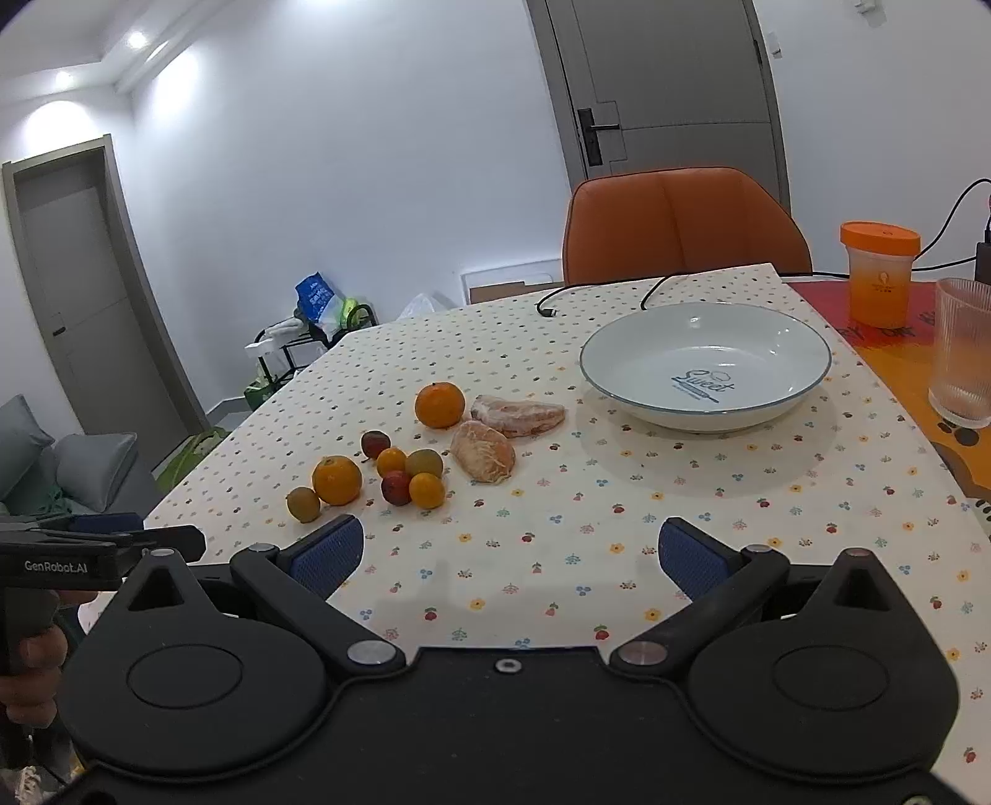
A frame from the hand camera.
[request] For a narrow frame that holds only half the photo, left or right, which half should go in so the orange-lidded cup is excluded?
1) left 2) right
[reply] 1) left
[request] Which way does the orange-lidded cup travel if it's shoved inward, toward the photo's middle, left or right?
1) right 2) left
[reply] 2) left
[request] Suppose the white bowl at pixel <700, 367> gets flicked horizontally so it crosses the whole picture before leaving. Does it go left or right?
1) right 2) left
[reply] 2) left
